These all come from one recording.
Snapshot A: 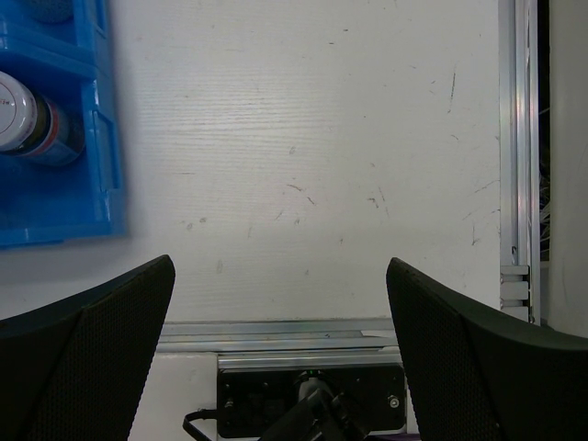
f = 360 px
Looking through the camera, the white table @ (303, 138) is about 15 in away.
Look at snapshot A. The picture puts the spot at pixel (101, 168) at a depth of 13 in.
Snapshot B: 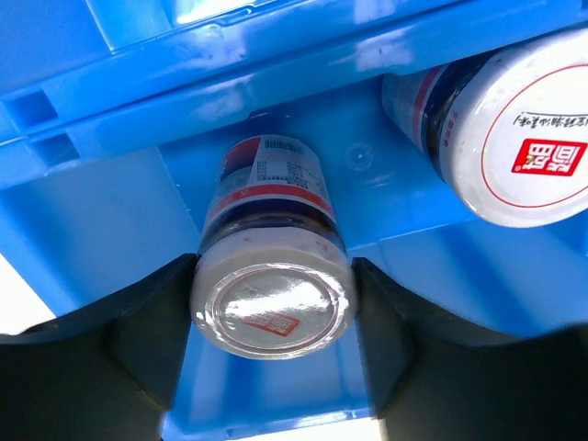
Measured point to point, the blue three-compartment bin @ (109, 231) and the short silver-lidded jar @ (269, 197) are 3 in apart.
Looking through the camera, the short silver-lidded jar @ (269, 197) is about 5 in away.
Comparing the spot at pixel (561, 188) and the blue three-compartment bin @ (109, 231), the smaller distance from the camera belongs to the spot at pixel (561, 188).
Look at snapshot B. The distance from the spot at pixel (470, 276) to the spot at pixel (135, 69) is 7 in.
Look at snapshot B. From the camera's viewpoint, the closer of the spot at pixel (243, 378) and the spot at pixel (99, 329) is the spot at pixel (99, 329).
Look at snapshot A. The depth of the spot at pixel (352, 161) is 15 in.
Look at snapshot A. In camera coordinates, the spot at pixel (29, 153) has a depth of 12 in.
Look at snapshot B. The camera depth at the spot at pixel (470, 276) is 8 in.
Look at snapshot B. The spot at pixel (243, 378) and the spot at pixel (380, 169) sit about 5 in from each other.
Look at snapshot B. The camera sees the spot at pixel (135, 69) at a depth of 3 in.
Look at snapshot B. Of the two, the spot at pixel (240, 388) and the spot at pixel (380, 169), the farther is the spot at pixel (380, 169).
